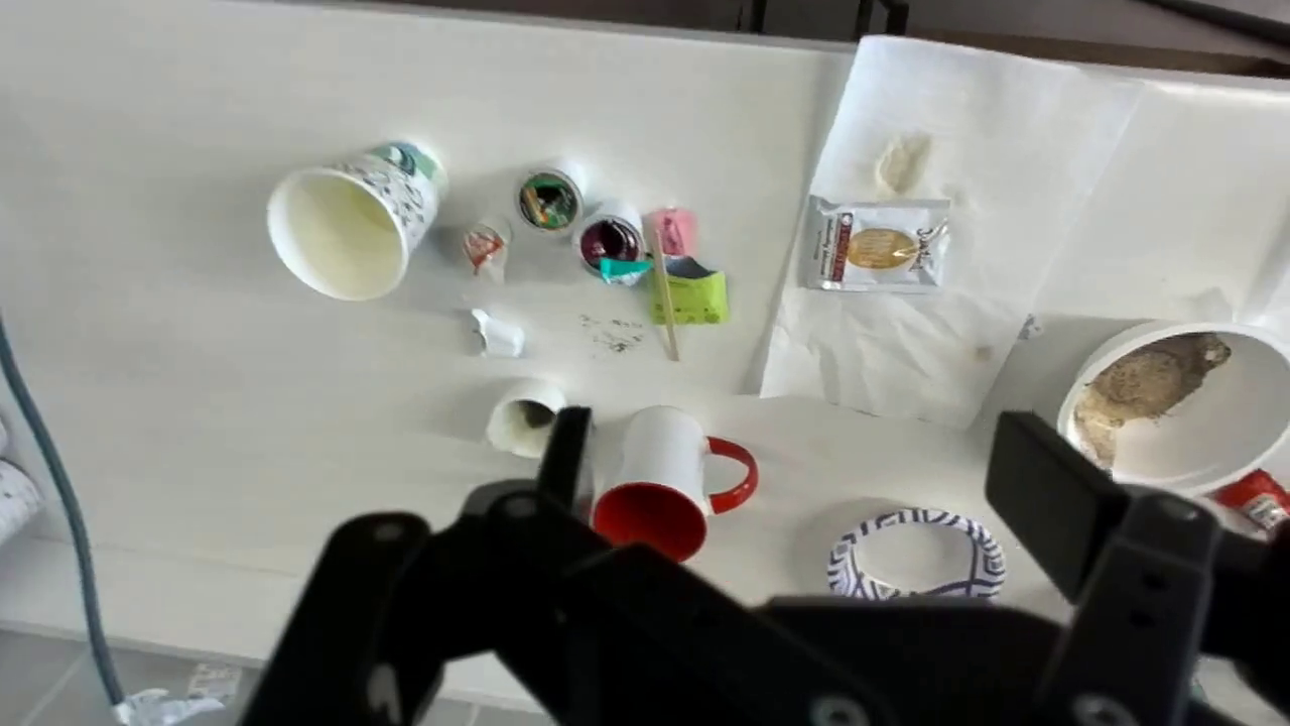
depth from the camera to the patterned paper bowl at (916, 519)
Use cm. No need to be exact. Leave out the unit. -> 65
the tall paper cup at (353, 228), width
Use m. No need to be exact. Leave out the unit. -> 0.11
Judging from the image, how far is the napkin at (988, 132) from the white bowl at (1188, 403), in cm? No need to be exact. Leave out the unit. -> 27
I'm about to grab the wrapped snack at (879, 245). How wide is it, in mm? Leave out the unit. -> 64
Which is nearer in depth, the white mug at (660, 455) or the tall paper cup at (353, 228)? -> tall paper cup
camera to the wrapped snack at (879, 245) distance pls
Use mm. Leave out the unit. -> 522
